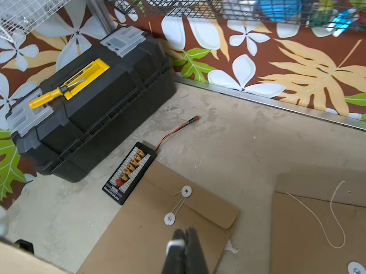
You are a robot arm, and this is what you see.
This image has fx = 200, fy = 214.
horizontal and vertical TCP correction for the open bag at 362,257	Right by 11.1 inches, then down by 8.9 inches
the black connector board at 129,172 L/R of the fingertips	Left
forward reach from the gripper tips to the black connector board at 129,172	13.1 inches
